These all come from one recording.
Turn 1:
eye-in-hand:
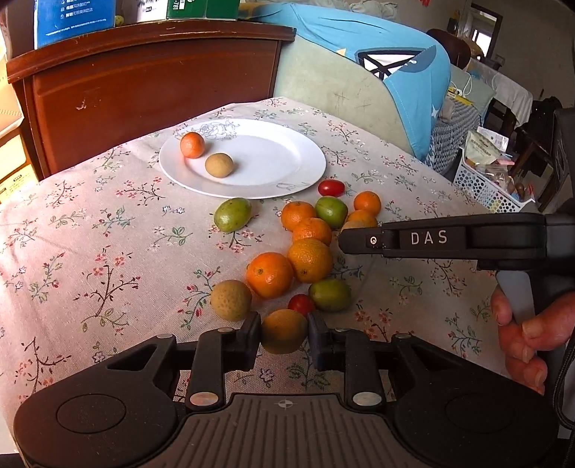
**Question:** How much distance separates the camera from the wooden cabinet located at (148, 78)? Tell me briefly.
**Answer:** Depth: 32 cm.

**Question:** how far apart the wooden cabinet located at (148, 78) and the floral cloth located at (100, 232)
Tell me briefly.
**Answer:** Around 24 cm.

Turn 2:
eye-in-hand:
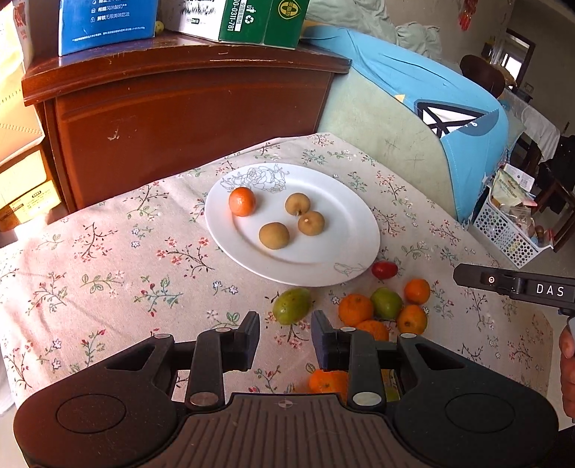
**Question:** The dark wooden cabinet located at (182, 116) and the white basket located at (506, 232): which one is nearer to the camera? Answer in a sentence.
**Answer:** The closer one is the dark wooden cabinet.

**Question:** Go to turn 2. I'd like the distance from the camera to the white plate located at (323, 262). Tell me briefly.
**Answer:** Roughly 28 cm.

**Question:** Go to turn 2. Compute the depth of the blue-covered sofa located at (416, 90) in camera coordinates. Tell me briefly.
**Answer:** Estimated at 37 cm.

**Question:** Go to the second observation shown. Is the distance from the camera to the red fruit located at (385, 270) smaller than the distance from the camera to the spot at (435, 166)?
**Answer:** Yes.

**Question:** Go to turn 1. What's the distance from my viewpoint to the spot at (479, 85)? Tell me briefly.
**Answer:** Somewhere near 133 cm.

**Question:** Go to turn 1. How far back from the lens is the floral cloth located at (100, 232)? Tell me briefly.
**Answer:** Maybe 21 cm.

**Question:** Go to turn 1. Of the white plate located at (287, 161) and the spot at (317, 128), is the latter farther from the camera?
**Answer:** Yes.

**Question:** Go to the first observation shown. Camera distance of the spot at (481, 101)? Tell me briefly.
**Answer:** Approximately 134 cm.

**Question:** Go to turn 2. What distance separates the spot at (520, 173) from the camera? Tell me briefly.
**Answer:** Depth: 106 cm.

